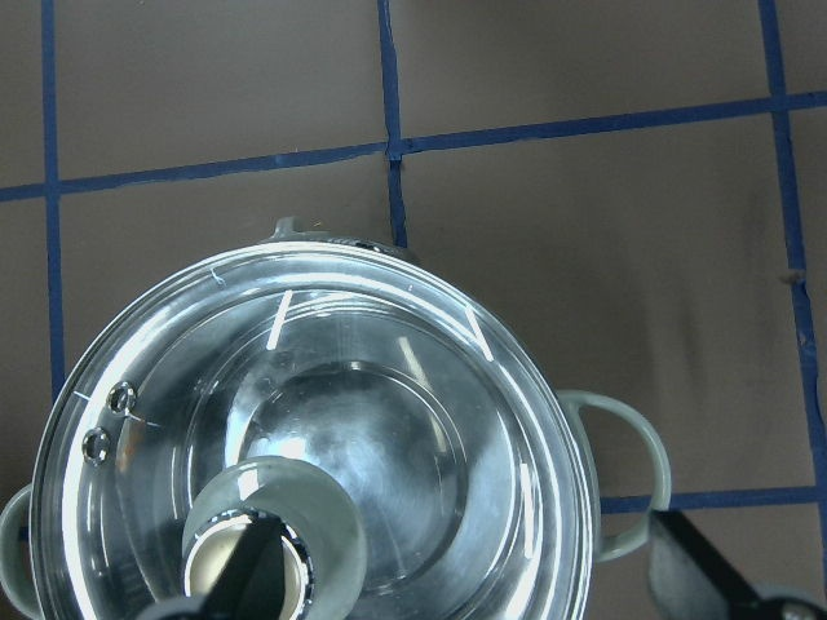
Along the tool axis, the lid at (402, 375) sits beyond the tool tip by 17.4cm.
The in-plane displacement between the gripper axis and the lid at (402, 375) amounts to 2.0cm left and 0.6cm up.
